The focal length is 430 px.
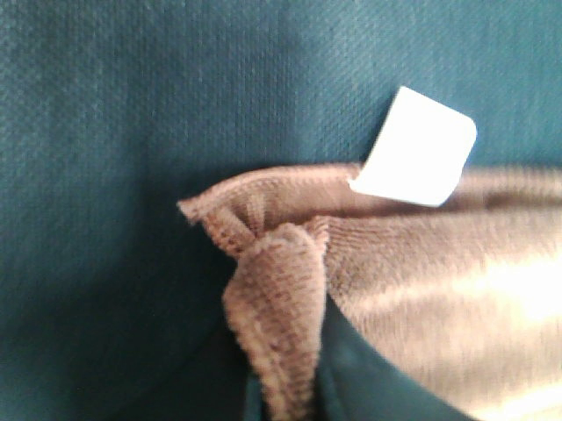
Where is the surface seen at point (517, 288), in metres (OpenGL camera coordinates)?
(0.081, -0.033, -0.148)

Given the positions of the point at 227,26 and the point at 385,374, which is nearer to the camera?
the point at 385,374

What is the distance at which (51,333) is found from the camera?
0.108 metres

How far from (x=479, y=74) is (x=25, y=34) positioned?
12.4 centimetres

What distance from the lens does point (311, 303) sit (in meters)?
0.084

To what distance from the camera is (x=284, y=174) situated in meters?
0.118

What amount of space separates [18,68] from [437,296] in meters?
0.130

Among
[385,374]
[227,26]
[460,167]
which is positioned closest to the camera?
[385,374]

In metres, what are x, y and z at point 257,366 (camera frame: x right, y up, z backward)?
(-0.004, -0.030, -0.074)

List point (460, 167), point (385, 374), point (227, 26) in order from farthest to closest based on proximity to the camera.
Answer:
point (460, 167) > point (227, 26) > point (385, 374)

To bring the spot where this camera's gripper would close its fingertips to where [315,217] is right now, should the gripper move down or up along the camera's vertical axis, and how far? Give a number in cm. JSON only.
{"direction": "up", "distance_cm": 2.4}

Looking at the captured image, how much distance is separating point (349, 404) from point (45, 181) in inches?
3.29

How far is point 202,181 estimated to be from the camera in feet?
0.373

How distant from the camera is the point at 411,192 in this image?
5.22 inches

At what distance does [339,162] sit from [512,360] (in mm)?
95

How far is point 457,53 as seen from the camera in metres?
0.131

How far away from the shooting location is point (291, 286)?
0.084 meters

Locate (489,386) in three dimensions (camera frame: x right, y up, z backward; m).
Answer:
(0.071, -0.066, -0.148)

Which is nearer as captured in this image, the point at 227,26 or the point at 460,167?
the point at 227,26

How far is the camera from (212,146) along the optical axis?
11.4 centimetres

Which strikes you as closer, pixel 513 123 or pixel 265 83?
pixel 265 83

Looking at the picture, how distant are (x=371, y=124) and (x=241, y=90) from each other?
0.040 meters

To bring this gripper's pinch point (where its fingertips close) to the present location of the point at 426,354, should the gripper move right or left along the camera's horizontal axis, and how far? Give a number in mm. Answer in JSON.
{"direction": "right", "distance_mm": 47}

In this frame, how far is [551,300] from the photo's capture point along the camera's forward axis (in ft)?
0.504

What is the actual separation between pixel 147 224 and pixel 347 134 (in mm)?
60

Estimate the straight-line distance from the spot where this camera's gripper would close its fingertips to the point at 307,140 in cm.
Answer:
4.7

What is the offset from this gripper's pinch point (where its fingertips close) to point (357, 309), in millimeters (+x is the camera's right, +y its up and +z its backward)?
(23, -3, -8)
